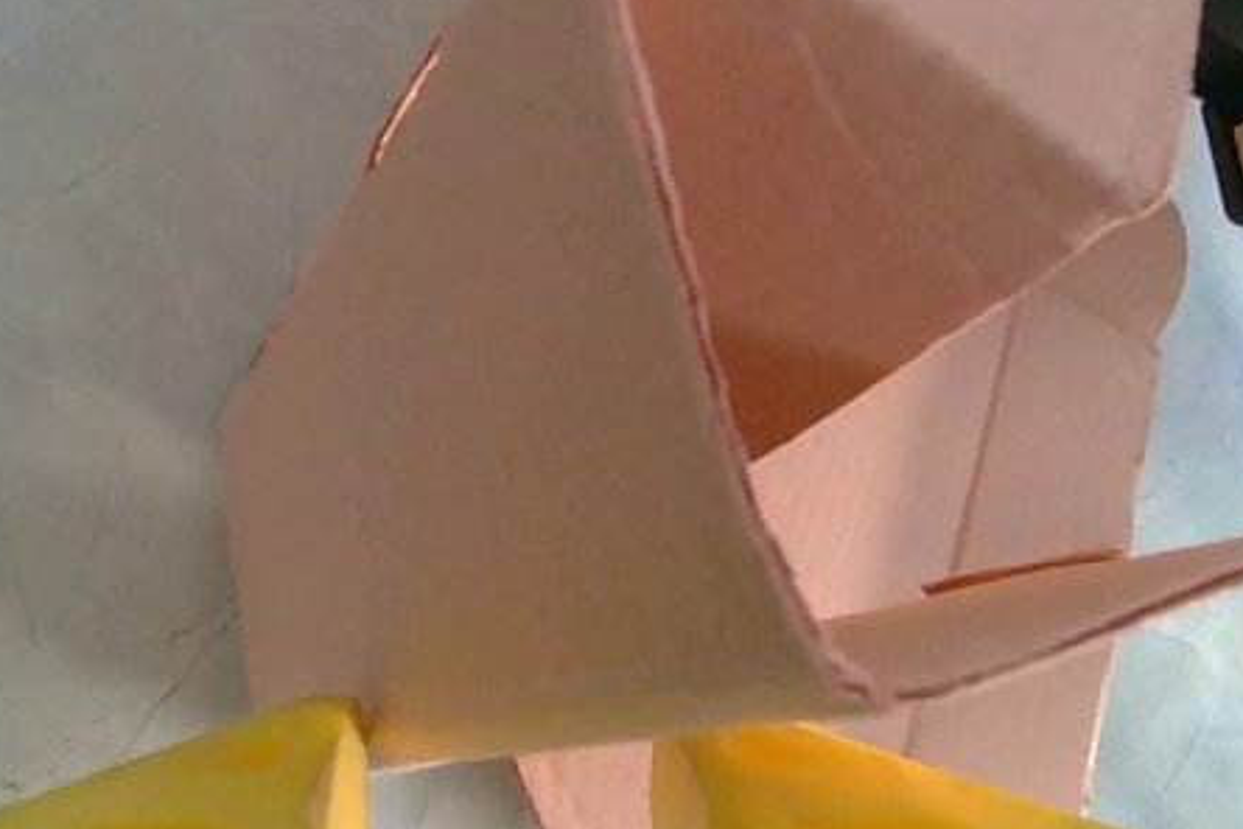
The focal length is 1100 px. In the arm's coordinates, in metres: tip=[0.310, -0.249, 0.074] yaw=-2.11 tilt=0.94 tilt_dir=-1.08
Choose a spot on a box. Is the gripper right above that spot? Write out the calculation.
Box: pixel (799, 88)
Spot straight below the gripper: (252, 740)
Offset right in the picture ≈ -0.013 m (measured in the arm's xy plane; from this camera angle, the point appears right of the landing spot)
Offset up in the picture ≈ 0.038 m
Picture right, in the arm's axes = (cos(yaw), sin(yaw)) = (cos(-2.11), sin(-2.11)) = (-0.513, -0.858)
Picture up, in the arm's axes = (-sin(yaw), cos(yaw)) = (0.858, -0.513)
Move = offset right × picture right + offset up × picture up = -0.013 × (-0.513, -0.858) + 0.038 × (0.858, -0.513) = (0.039, -0.008) m
Target = tip + move = (0.310, -0.249) + (0.039, -0.008) = (0.349, -0.257) m
Distance to move = √(0.039² + (-0.008)²) = 0.040 m
Lined up (within 0.02 m)? 0.040 ≥ 0.02, so no
